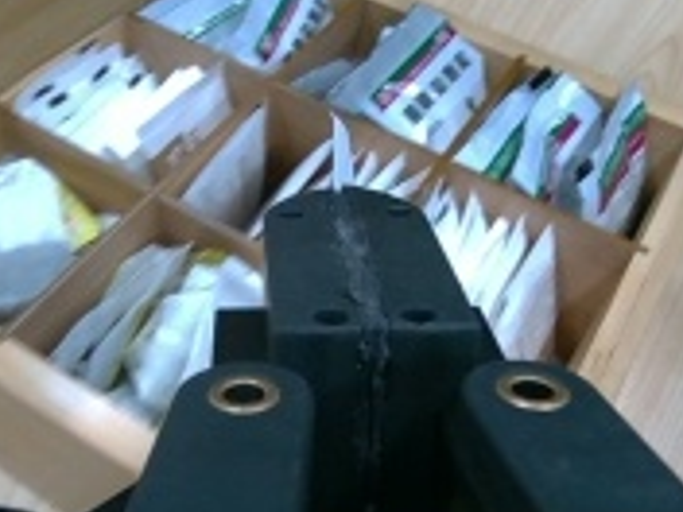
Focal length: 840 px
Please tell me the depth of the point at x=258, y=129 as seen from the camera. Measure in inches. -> About 11.7 in
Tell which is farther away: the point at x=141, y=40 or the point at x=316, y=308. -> The point at x=141, y=40
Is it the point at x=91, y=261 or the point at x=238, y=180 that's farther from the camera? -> The point at x=238, y=180
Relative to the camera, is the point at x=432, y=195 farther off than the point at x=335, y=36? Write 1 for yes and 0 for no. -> 0
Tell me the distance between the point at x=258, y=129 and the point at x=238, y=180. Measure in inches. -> About 0.8 in
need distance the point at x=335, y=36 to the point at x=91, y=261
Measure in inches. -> About 5.9 in
